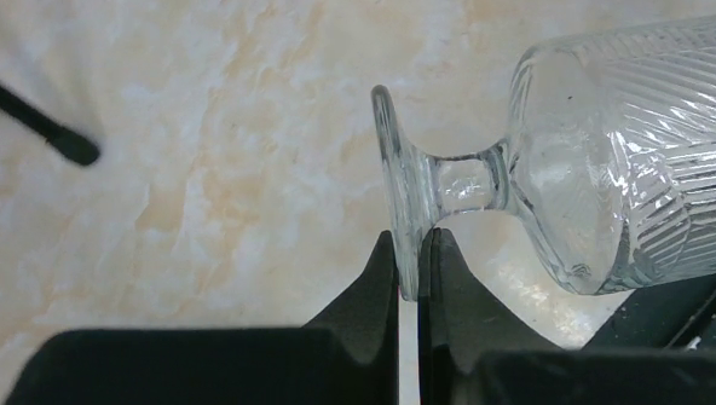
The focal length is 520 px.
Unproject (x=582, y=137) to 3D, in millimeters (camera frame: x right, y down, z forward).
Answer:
(47, -14, 104)

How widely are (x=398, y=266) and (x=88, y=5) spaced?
0.337 m

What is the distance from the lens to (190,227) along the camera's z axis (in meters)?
0.339

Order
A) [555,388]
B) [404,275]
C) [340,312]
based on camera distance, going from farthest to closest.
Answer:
[404,275] → [340,312] → [555,388]

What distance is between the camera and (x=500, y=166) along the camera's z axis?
12.5 cm

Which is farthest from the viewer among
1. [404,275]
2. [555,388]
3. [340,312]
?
[404,275]

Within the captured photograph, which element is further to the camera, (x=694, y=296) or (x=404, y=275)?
(x=694, y=296)

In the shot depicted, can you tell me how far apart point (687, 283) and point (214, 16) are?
1.078 feet

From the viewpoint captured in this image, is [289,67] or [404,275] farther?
[289,67]

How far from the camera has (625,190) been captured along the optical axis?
10.1 cm

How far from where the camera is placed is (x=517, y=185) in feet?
0.399

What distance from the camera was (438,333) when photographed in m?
0.080

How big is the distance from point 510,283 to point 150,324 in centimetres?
22.2

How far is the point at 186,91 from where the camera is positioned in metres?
0.341

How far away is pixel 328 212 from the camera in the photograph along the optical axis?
1.051 ft

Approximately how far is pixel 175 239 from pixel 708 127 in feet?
1.003

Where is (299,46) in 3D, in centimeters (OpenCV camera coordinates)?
(-3.6, -9.7, 32.6)

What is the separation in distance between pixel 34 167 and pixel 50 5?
0.108 meters

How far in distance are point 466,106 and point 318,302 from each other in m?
0.146

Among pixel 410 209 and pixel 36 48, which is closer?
pixel 410 209

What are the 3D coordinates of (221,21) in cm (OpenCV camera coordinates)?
(-8.5, -11.5, 33.7)

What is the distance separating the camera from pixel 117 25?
0.353m

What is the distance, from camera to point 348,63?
1.047 ft
